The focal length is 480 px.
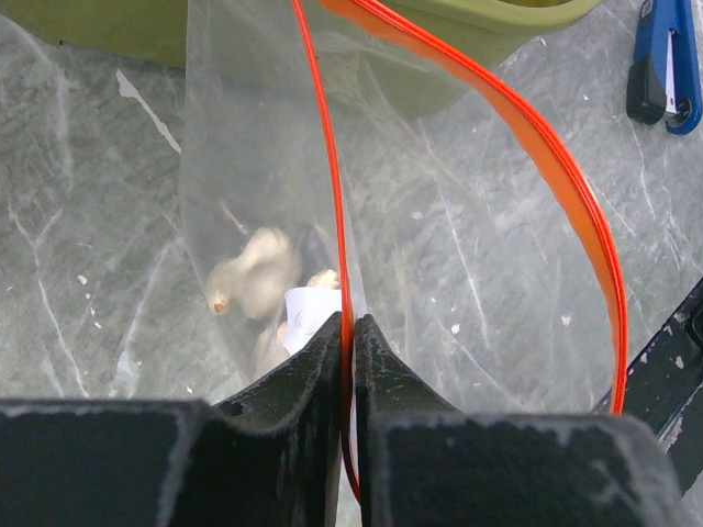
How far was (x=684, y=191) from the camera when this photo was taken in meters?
0.461

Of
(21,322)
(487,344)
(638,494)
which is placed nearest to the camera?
(638,494)

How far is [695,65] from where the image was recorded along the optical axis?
17.62 inches

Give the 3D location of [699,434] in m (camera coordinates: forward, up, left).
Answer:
(0.410, -0.155, -0.315)

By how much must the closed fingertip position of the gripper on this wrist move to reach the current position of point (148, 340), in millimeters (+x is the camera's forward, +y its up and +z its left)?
(162, -32, 131)

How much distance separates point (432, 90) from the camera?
0.353 meters

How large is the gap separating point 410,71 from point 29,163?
260 millimetres

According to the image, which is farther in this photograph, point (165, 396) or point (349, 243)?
point (349, 243)

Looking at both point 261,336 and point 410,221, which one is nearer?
point 261,336

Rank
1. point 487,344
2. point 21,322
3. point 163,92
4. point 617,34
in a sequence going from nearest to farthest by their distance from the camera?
1. point 21,322
2. point 163,92
3. point 487,344
4. point 617,34

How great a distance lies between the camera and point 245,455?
0.141 feet

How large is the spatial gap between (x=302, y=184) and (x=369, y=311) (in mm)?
107

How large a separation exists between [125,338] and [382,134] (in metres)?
0.239

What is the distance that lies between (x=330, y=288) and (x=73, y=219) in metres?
0.174

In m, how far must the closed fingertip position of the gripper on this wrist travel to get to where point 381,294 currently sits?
0.210

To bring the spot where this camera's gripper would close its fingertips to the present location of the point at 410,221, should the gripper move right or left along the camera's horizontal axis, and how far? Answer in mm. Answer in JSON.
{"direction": "right", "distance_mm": 47}

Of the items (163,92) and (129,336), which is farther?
(163,92)

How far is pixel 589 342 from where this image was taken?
1.316 feet

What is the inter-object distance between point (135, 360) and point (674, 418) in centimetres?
44.5

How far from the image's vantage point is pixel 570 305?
402 millimetres

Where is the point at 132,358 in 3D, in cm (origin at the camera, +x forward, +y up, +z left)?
(30.7, -6.1, 14.0)

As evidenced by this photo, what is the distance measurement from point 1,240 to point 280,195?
0.176 m

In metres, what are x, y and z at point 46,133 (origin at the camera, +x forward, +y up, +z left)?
(0.315, 0.085, 0.199)

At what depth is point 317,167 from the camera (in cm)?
36.2

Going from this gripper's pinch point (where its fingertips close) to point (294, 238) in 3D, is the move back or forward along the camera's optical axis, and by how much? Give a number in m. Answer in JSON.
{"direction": "forward", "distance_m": 0.200}

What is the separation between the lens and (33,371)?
0.292 m

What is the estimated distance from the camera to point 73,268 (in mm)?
306
